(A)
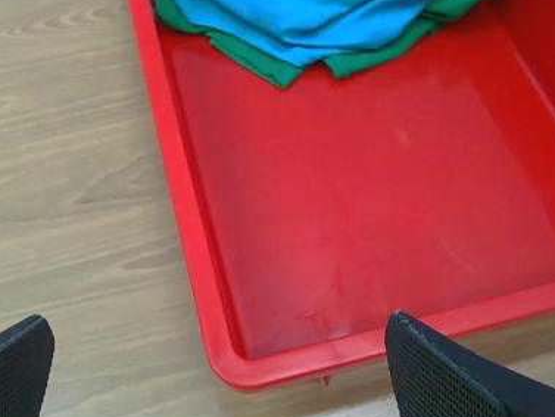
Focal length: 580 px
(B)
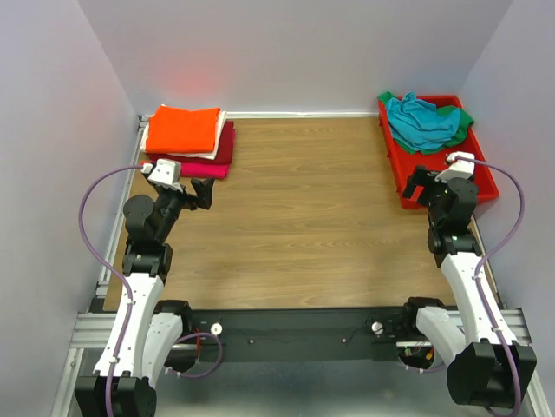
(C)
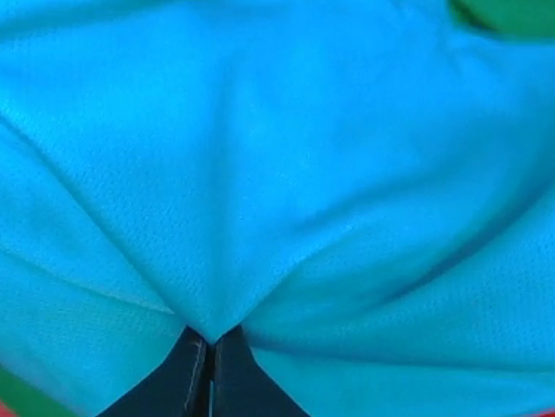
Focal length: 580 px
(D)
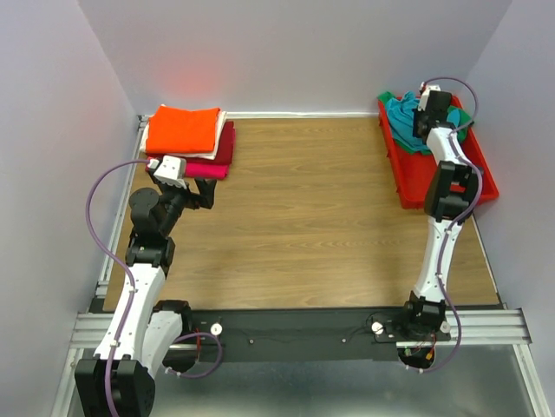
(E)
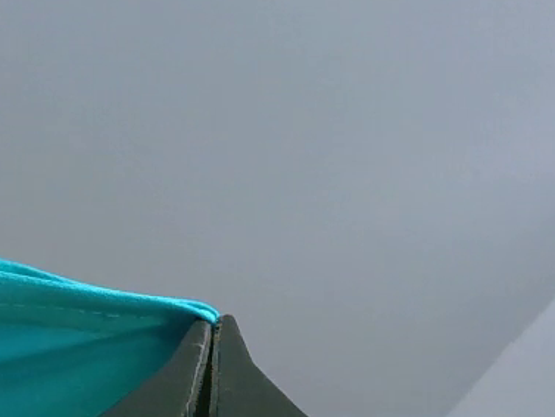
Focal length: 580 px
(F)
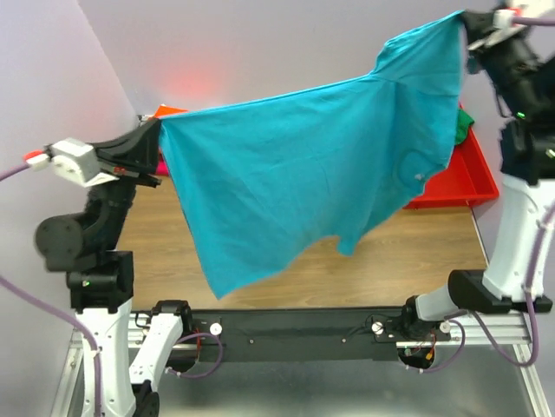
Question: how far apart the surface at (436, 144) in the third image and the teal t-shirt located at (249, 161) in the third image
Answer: roughly 5 centimeters

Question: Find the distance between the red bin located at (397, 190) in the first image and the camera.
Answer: roughly 40 centimeters

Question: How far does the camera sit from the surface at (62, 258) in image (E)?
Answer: roughly 64 centimeters

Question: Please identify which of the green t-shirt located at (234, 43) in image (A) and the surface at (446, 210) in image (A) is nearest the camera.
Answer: the surface at (446, 210) in image (A)

